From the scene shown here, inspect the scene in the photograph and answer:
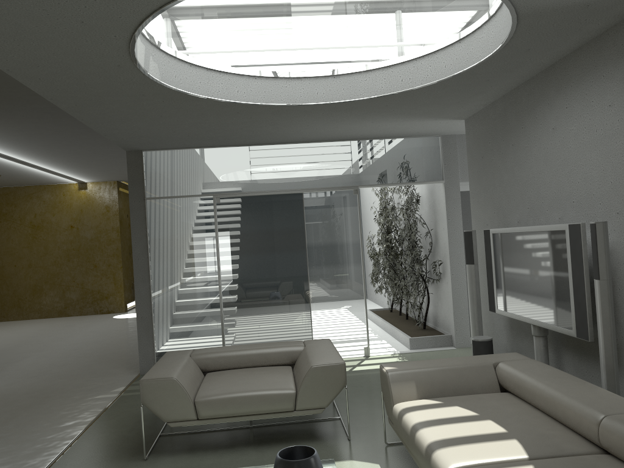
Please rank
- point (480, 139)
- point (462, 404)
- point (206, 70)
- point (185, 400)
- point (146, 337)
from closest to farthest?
1. point (462, 404)
2. point (185, 400)
3. point (206, 70)
4. point (480, 139)
5. point (146, 337)

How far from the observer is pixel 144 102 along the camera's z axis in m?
4.47

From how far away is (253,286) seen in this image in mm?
6583

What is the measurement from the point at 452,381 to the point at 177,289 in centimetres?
396

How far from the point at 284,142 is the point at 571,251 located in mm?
3853

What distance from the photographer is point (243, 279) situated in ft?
21.6

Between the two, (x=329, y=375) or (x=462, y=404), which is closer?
(x=462, y=404)

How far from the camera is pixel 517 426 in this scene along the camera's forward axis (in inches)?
111

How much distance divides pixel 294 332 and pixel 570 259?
12.1 feet

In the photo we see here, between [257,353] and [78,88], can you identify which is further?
[257,353]

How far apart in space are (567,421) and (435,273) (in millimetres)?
4746

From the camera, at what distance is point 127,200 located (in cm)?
1435

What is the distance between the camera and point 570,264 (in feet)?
12.0

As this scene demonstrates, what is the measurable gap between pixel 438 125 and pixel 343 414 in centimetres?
344

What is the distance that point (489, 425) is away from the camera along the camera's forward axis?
9.41 feet

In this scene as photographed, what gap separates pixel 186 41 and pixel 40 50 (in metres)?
1.05

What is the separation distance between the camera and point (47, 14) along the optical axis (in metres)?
2.74

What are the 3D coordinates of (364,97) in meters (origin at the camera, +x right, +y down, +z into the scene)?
(0.47, -1.20, 4.78)

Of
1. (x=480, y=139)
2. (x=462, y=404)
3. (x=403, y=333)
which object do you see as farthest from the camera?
(x=403, y=333)

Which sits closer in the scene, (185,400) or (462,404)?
(462,404)

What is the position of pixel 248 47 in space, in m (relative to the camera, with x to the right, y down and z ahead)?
(-0.48, -1.42, 4.13)

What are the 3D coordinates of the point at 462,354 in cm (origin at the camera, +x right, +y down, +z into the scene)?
(179, 144, 641)

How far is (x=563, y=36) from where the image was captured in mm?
3561
